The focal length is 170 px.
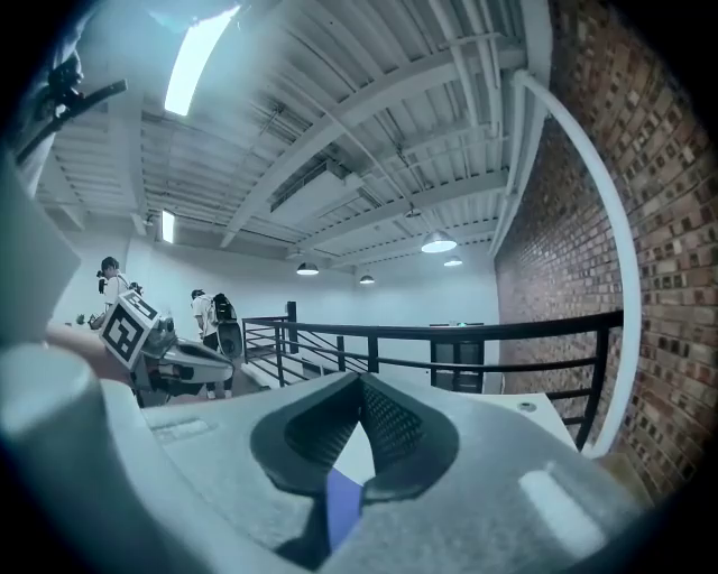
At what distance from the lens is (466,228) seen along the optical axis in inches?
151.78

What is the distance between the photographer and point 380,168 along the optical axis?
1629mm

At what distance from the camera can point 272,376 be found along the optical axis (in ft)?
6.888

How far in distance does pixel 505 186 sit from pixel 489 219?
1931 millimetres

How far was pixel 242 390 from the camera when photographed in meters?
2.022

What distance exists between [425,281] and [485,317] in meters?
2.343

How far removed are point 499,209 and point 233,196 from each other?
5.265 m

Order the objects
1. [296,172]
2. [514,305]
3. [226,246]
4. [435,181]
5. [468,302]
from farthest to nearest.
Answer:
[468,302]
[226,246]
[514,305]
[435,181]
[296,172]

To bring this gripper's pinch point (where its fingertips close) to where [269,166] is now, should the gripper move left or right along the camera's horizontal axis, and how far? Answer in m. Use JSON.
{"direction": "left", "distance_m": 1.202}

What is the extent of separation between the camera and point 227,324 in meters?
1.719

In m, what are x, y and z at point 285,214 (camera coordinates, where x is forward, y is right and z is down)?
(2.575, -1.230, -1.258)

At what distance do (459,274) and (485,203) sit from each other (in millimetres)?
2774

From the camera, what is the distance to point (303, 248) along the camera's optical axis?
4.387 meters

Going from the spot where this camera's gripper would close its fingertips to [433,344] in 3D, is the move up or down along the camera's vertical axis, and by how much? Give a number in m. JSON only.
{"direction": "down", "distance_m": 2.060}

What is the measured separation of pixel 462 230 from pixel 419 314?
3.192m

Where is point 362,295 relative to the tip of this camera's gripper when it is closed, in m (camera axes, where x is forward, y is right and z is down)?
(6.581, 0.155, 0.170)

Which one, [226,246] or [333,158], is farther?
[226,246]

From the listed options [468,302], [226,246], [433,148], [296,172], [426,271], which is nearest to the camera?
[433,148]

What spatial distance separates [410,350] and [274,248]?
19.081 ft

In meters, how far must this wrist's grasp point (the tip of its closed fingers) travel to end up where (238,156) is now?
2.716

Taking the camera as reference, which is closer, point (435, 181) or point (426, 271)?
point (435, 181)

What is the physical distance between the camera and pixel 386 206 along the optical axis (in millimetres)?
2981

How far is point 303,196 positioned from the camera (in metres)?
2.159

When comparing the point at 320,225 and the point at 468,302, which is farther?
the point at 468,302

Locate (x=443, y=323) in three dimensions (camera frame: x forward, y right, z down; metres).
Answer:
(5.434, 2.904, 1.157)

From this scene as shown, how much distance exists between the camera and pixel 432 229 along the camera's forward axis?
410.2 cm

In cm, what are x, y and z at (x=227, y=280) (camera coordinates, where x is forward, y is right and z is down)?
(363.8, -331.0, -22.7)
